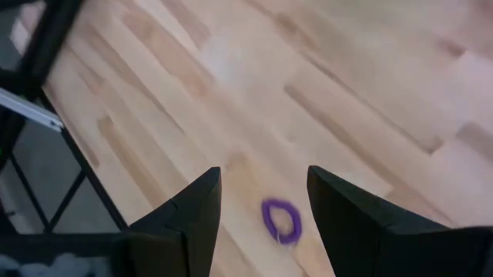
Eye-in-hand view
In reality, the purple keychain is 43 millimeters wide.
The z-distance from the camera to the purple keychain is 286 millimeters.
